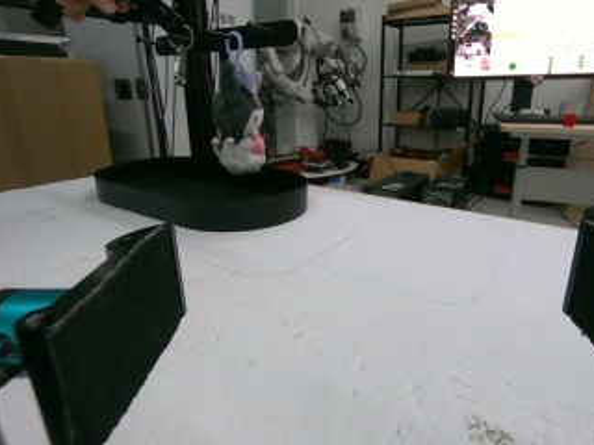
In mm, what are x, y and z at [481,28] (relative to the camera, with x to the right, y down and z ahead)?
(712, -749, 1492)

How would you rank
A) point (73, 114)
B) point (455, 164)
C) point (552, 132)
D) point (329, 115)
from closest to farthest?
point (552, 132) < point (73, 114) < point (455, 164) < point (329, 115)

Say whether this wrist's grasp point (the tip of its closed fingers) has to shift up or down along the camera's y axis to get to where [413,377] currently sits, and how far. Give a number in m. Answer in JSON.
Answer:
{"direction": "down", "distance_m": 0.069}

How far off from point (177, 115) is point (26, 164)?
2.174 feet

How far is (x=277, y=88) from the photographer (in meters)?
2.81

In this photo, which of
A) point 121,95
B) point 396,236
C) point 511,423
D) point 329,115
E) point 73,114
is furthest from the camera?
point 329,115

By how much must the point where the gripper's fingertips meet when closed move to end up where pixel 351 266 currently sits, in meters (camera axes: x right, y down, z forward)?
(0.025, 0.027, 0.199)

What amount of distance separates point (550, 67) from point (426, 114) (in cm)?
159.2

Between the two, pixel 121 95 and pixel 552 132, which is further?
pixel 121 95

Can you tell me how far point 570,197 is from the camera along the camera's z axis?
1.61m

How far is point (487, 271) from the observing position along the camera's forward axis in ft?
0.96

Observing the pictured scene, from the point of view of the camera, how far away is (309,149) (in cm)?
305.6

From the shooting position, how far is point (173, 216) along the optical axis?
412mm

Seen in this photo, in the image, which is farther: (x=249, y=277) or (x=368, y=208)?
(x=368, y=208)

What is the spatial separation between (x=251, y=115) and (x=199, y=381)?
33.3cm

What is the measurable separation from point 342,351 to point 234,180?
0.39 m

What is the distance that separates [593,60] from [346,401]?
171.3 centimetres

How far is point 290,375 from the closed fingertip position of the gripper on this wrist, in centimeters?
11.2

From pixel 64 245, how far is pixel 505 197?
277.5cm

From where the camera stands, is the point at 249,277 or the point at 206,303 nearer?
the point at 206,303

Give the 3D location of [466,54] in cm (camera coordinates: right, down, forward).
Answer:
(67.7, -67.0, 155.0)

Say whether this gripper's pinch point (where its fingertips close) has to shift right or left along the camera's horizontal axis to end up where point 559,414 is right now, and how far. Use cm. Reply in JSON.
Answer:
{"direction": "right", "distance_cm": 9.5}

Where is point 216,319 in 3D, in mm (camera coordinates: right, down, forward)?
(-48, 59, 249)

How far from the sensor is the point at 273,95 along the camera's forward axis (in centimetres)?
292.4

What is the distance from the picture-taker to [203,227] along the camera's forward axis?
0.40 meters

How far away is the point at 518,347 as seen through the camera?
0.679 ft

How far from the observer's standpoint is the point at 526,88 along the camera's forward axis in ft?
5.14
